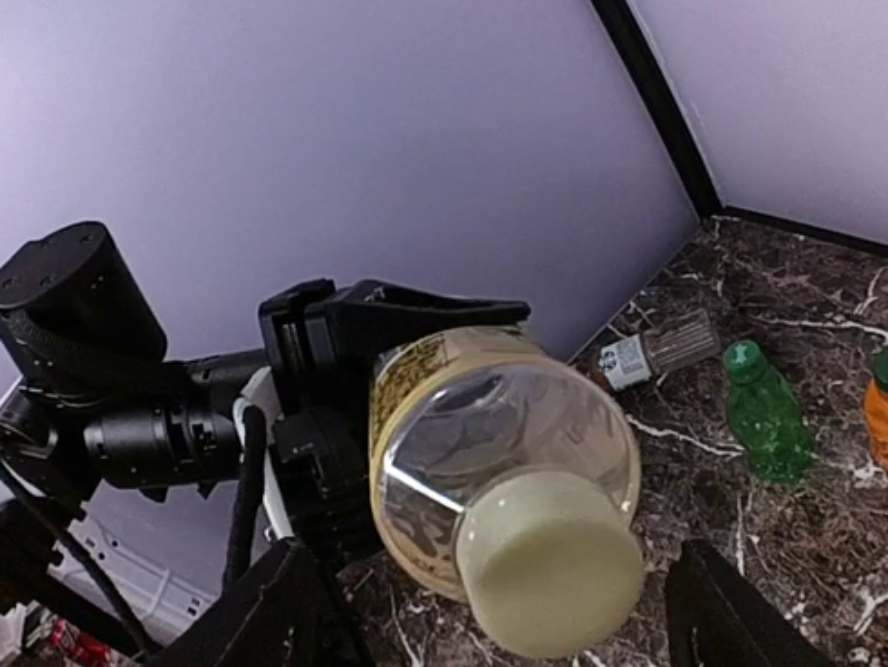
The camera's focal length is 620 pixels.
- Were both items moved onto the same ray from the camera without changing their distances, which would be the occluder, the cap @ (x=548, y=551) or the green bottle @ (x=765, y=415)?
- The cap.
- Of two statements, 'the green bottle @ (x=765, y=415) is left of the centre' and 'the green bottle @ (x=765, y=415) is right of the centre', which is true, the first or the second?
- The second.
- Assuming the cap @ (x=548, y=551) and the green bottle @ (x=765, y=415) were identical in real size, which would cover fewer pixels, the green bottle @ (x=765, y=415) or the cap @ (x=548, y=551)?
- The green bottle.
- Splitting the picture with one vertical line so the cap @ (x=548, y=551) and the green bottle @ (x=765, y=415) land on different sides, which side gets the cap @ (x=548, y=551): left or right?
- Left.
